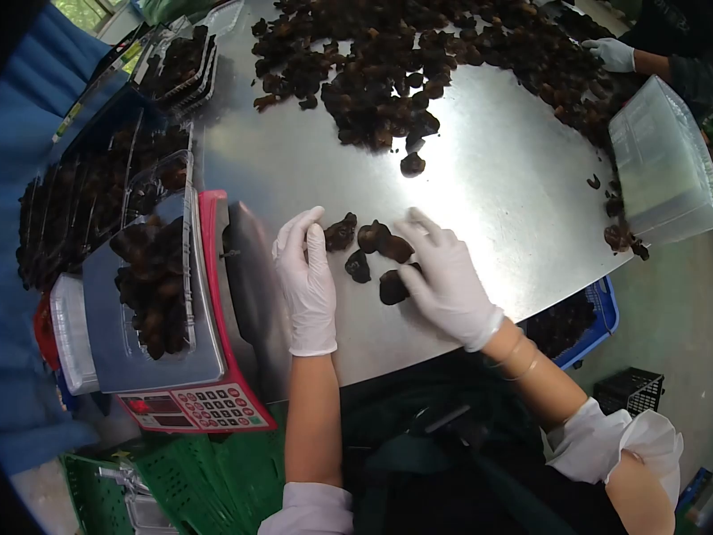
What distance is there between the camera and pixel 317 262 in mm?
278

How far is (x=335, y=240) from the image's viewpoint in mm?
323

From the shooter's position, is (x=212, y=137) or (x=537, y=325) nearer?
(x=212, y=137)

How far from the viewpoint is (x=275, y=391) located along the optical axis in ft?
1.14

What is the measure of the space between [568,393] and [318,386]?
0.965ft

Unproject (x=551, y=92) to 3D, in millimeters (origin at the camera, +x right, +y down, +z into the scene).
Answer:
(348, -324, 323)

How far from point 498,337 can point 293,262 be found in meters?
0.23

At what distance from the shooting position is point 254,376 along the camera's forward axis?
0.31m

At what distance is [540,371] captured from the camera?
0.23 meters

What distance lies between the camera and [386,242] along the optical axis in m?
0.31

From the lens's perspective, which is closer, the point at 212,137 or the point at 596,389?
the point at 212,137

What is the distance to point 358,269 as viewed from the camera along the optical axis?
1.058 ft

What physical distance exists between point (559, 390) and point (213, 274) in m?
0.41

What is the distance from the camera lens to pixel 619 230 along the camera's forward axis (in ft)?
0.92

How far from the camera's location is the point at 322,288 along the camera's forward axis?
27.9 centimetres

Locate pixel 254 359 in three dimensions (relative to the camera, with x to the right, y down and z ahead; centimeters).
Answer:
(-13.0, 11.6, 31.6)

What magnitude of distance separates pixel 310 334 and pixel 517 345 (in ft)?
0.72

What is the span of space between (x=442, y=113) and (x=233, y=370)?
17.25 inches

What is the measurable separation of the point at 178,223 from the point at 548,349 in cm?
112.8

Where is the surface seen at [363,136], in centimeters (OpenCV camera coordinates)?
(0.8, -17.7, 34.1)
